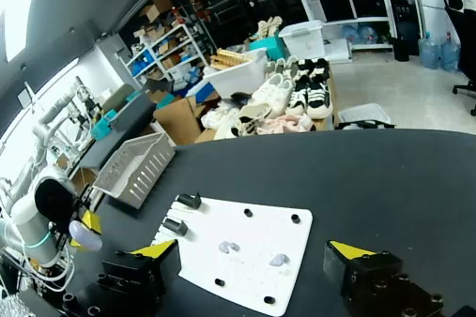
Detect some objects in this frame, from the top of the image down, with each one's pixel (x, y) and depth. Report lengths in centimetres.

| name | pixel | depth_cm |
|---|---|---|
| white plastic bin | [304, 40] | 108.3 |
| cardboard box | [167, 46] | 292.6 |
| cardboard box | [172, 60] | 329.3 |
| white plastic bin | [244, 78] | 114.5 |
| white shoe | [279, 98] | 91.9 |
| black and white sneaker | [319, 106] | 77.2 |
| black and white sneaker | [297, 106] | 84.3 |
| white shoe | [250, 116] | 86.1 |
| cardboard box | [177, 118] | 161.0 |
| gray plastic basket | [130, 174] | 66.4 |
| white perforated board | [247, 255] | 27.1 |

